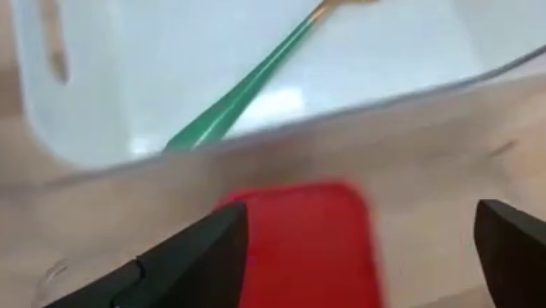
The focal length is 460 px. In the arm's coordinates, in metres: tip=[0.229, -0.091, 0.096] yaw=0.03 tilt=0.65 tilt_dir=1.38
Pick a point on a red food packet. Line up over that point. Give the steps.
Red food packet: pixel (295, 264)
Spot straight below the gripper: (353, 228)
Error right in the image ≈ -0.015 m
Error up in the image ≈ -0.011 m
Image right, in the arm's axes = (cos(yaw), sin(yaw)) = (cos(0.03), sin(0.03)) = (1.000, 0.030)
Image up, in the arm's axes = (-sin(yaw), cos(yaw)) = (-0.030, 1.000)
Move = error right × image right + error up × image up = -0.015 × (1.000, 0.030) + (-0.011) × (-0.030, 1.000) = (-0.015, -0.011) m
Target = tip + move = (0.229, -0.091) + (-0.015, -0.011) = (0.214, -0.102) m
Distance to move = √((-0.015)² + (-0.011)²) = 0.019 m
Lined up to begin with (within 0.02 m)? 0.019 < 0.02, so yes
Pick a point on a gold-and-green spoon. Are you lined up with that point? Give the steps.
Gold-and-green spoon: pixel (312, 17)
Spot straight below the gripper: (353, 228)
Error right in the image ≈ -0.002 m
Error up in the image ≈ 0.112 m
Image right, in the arm's axes = (cos(yaw), sin(yaw)) = (cos(0.03), sin(0.03)) = (1.000, 0.030)
Image up, in the arm's axes = (-sin(yaw), cos(yaw)) = (-0.030, 1.000)
Move = error right × image right + error up × image up = -0.002 × (1.000, 0.030) + 0.112 × (-0.030, 1.000) = (-0.005, 0.112) m
Target = tip + move = (0.229, -0.091) + (-0.005, 0.112) = (0.224, 0.021) m
Distance to move = √((-0.005)² + 0.112²) = 0.112 m
Lined up (within 0.02 m)? 0.112 ≥ 0.02, so no
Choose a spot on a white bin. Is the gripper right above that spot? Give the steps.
White bin: pixel (71, 137)
Spot straight below the gripper: (353, 228)
Error right in the image ≈ -0.087 m
Error up in the image ≈ 0.030 m
Image right, in the arm's axes = (cos(yaw), sin(yaw)) = (cos(0.03), sin(0.03)) = (1.000, 0.030)
Image up, in the arm's axes = (-sin(yaw), cos(yaw)) = (-0.030, 1.000)
Move = error right × image right + error up × image up = -0.087 × (1.000, 0.030) + 0.030 × (-0.030, 1.000) = (-0.088, 0.027) m
Target = tip + move = (0.229, -0.091) + (-0.088, 0.027) = (0.141, -0.064) m
Distance to move = √((-0.088)² + 0.027²) = 0.092 m
Lined up (within 0.02 m)? 0.092 ≥ 0.02, so no
